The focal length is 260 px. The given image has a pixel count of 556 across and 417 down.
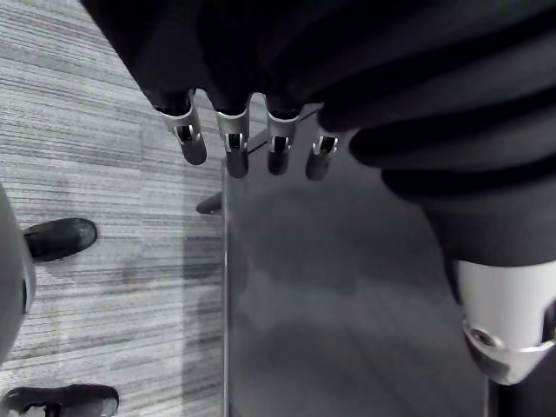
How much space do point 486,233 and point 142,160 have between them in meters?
0.641

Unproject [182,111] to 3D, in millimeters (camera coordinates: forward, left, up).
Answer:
(111, 44, 44)

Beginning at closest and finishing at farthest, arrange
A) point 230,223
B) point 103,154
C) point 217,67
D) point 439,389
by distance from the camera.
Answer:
1. point 217,67
2. point 439,389
3. point 230,223
4. point 103,154

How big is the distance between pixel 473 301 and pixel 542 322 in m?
0.017

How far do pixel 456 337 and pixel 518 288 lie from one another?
80mm

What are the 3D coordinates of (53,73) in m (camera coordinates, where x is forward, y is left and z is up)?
(0.501, 0.450, 0.273)

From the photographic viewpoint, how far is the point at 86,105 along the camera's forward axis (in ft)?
1.728

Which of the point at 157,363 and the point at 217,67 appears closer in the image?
the point at 217,67

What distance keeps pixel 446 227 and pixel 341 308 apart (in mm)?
148

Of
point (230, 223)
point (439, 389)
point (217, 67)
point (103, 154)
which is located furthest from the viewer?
point (103, 154)

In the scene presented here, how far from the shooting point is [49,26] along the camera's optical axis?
1.637 ft

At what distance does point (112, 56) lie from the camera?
1.814 ft

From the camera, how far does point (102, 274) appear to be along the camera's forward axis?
527mm

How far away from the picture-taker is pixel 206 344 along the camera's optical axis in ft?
2.057

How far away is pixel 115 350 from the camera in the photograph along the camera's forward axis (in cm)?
53.1

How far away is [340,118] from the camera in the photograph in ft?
0.197

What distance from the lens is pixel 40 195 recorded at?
48.3cm

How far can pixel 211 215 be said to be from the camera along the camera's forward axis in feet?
2.132

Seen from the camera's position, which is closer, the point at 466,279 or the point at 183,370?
the point at 466,279

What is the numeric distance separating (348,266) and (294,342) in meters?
0.107

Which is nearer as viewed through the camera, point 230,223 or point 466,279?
point 466,279

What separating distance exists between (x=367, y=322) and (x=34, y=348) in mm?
612

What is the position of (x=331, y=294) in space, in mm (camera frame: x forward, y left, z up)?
(207, -37, -64)
